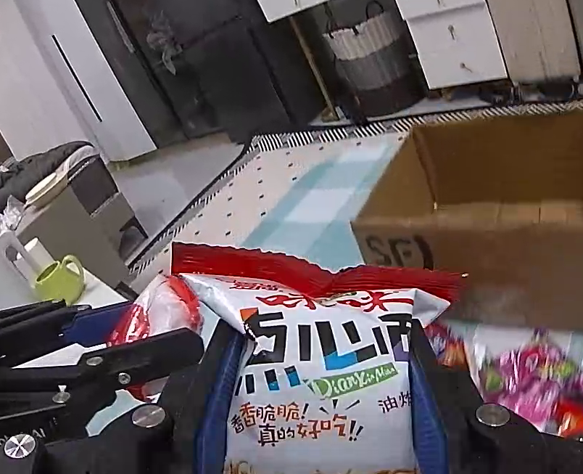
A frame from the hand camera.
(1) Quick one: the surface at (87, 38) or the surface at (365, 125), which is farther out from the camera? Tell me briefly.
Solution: The surface at (87, 38).
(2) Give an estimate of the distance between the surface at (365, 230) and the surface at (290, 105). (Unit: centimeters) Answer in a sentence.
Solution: The distance is about 196 centimetres.
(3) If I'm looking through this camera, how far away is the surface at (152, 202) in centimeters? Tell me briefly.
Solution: 250 centimetres or so.
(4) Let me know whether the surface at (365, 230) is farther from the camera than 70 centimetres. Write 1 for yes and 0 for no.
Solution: 0
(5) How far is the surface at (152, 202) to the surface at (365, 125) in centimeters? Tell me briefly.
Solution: 130 centimetres
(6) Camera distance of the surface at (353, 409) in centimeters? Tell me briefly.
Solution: Approximately 10 centimetres.
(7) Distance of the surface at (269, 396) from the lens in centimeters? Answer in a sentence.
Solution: I'd estimate 10 centimetres.
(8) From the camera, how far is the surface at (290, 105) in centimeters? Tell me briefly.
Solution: Roughly 219 centimetres.
